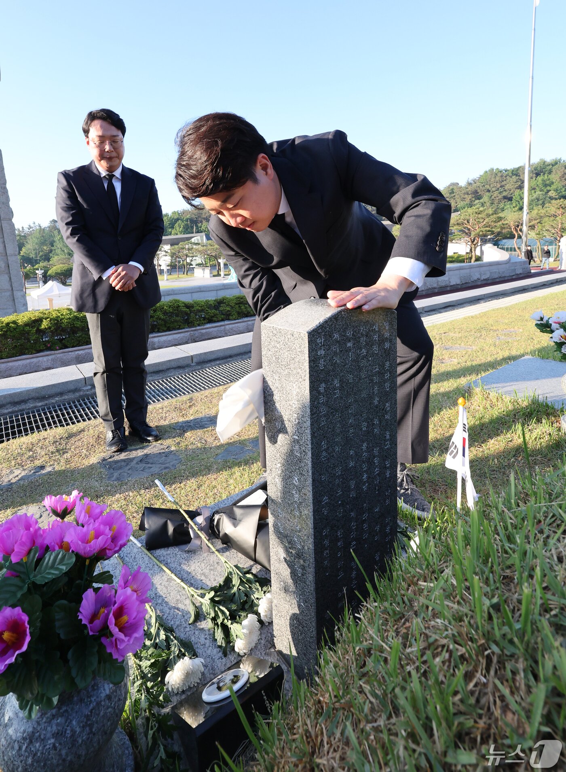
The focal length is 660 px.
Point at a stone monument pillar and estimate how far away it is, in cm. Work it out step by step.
Position in the image: (326, 463)
Opposite edges: (311, 670), (336, 309)
Span in the image = √((336 − 311)² + (670 − 309)²) = 362 px
Physical span ≈ 82.4 cm
Depth = focal length × physical span ÷ span in the image = 660 × 82.4 ÷ 362 = 150.2 cm
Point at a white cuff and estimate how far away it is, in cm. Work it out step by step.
Position in the image: (407, 270)
Opposite edges: (386, 265), (425, 275)
Span in the image = √((425 − 386)² + (275 − 265)²) = 40 px
Physical span ≈ 9.9 cm
Depth = focal length × physical span ÷ span in the image = 660 × 9.9 ÷ 40 = 163.3 cm
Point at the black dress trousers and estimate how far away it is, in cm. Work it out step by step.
Position in the image: (406, 382)
Opposite edges: (252, 365), (429, 387)
Span in the image = √((429 − 252)² + (387 − 365)²) = 178 px
Physical span ≈ 58.2 cm
Depth = focal length × physical span ÷ span in the image = 660 × 58.2 ÷ 178 = 215.8 cm
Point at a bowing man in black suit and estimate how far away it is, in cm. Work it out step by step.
Position in the image: (324, 242)
Opposite edges: (215, 113), (428, 511)
Span in the image = √((428 − 215)² + (511 − 113)²) = 451 px
Physical span ≈ 119.7 cm
Depth = focal length × physical span ÷ span in the image = 660 × 119.7 ÷ 451 = 175.2 cm
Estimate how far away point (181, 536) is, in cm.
201.5
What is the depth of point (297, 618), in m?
1.542
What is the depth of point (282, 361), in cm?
145.4
